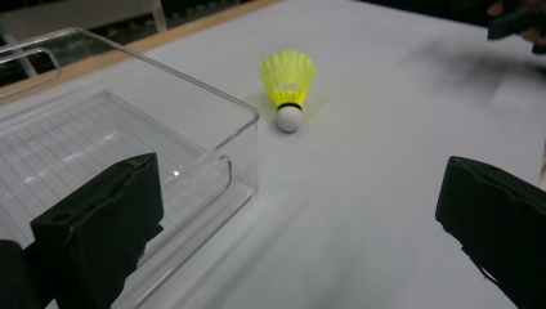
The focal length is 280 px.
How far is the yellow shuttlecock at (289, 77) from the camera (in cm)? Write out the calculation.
Real span ≈ 7.3 cm
Endpoints: (281, 52), (302, 116)
Apparent span = √((302 - 281)² + (116 - 52)²) = 67 px
Distance = focal length · real span / apparent span = 280 · 7.3 / 67 = 30.5 cm
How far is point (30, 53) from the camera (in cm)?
27.6
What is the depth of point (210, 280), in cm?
18.5
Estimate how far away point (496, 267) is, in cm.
7.1
